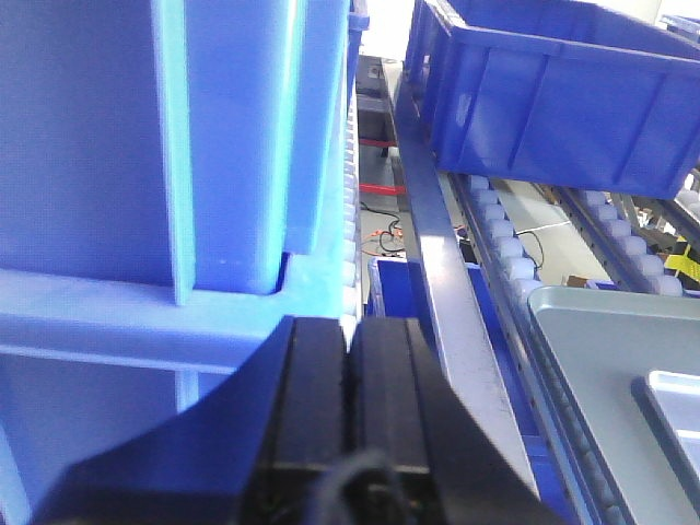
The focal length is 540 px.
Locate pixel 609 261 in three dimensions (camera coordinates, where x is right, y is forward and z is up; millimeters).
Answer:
(317, 637, -29)

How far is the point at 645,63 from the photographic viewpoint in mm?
625

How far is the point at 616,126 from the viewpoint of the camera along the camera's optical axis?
64.2 cm

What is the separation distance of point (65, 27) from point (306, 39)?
0.075 meters

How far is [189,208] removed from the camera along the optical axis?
7.21 inches

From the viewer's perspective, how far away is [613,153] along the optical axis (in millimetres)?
666

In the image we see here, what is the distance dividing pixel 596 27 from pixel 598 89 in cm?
40.3

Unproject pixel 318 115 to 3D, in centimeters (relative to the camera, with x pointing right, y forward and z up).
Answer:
(-0.6, 20.0, 4.5)

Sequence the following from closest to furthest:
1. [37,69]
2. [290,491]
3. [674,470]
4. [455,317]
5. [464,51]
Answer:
[290,491]
[37,69]
[674,470]
[455,317]
[464,51]

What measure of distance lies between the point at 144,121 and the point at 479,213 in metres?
0.514

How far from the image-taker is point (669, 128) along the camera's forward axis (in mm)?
641

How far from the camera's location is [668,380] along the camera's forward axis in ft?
1.272

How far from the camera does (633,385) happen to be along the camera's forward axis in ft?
1.280

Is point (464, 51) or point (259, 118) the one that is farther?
point (464, 51)

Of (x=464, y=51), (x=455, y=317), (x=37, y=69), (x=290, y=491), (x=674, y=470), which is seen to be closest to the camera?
(x=290, y=491)

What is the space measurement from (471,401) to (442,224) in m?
0.261

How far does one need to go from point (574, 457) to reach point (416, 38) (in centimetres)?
79.2

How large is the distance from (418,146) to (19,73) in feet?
2.115

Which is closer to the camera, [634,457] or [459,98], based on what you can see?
[634,457]

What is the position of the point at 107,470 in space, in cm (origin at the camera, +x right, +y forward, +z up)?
(-2.6, 6.2, -2.6)

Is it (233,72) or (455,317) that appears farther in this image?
(455,317)

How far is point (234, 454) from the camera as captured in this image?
68 mm

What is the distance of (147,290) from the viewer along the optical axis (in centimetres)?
19.4
